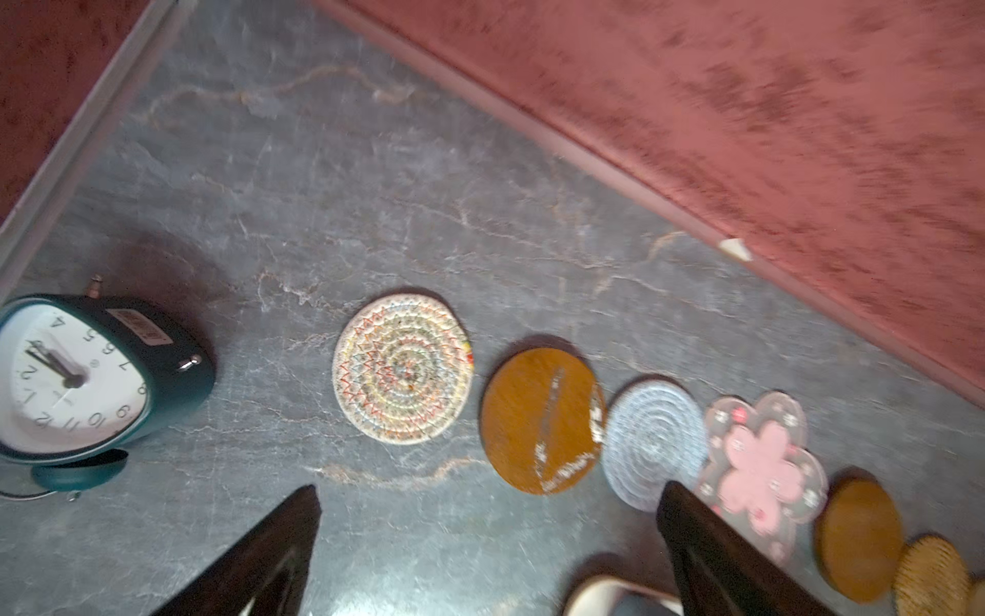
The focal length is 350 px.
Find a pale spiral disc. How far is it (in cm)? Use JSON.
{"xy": [402, 369], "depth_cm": 26.8}
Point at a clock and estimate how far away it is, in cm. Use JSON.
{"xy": [96, 383], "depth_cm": 18.2}
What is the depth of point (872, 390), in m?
0.38
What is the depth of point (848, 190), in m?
0.26
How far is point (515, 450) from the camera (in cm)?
27.7
